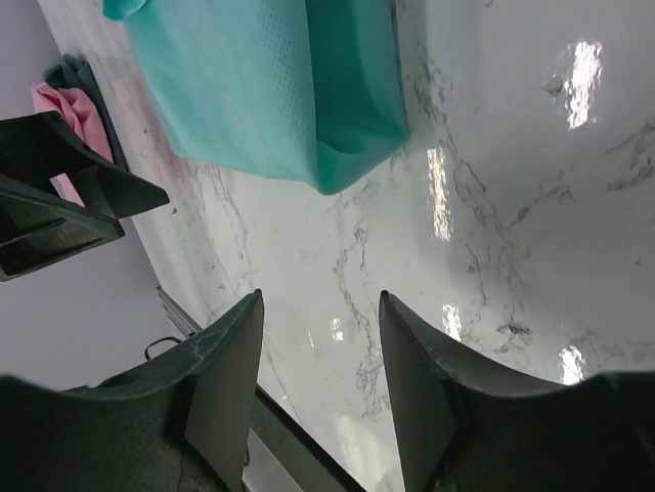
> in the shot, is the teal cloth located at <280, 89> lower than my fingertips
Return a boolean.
False.
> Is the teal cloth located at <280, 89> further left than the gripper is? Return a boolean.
True
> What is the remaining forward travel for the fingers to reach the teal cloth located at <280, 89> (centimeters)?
3.8 cm.
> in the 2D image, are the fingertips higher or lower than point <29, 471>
Higher.
